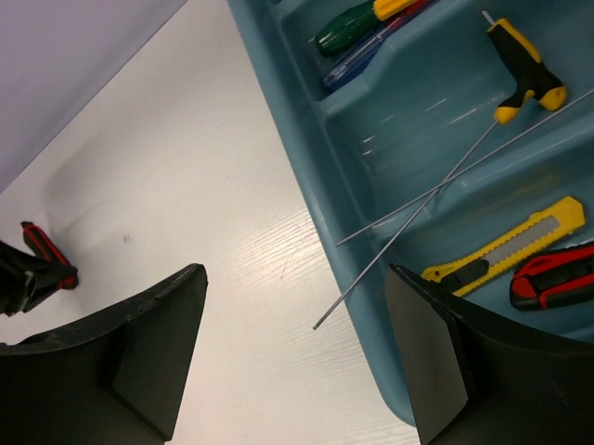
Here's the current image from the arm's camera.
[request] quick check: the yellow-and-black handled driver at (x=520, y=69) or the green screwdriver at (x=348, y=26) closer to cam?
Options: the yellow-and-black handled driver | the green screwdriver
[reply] the yellow-and-black handled driver
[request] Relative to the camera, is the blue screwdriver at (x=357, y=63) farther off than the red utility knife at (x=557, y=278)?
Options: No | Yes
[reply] Yes
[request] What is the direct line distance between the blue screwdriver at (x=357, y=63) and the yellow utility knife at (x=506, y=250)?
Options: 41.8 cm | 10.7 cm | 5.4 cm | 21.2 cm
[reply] 21.2 cm
